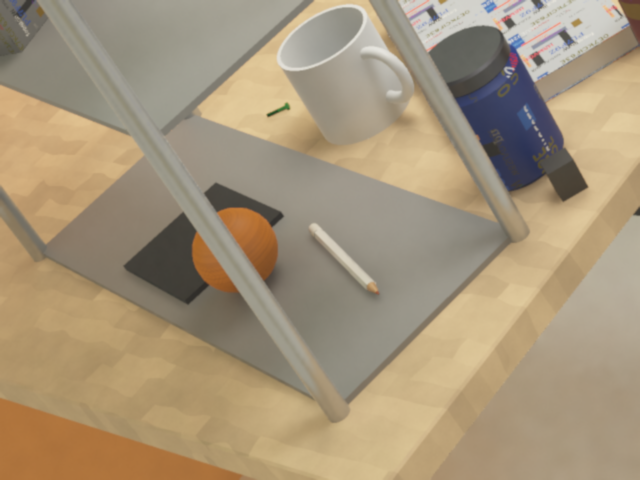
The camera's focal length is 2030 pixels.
The estimated depth of the mug at column 347, row 79 from the camera is 165 centimetres.
Relative to the camera, the point at column 507, row 4 sits at a depth of 169 centimetres.
From the look of it, the pencil at column 343, row 258 is 154 centimetres from the camera.
The distance from the camera to the jar at column 499, row 102 is 147 centimetres.
Between the point at column 320, row 0 and the point at column 450, row 363, the greater distance from the camera belongs to the point at column 320, row 0.
Measured from the camera, the block at column 564, row 174 is 147 centimetres away.
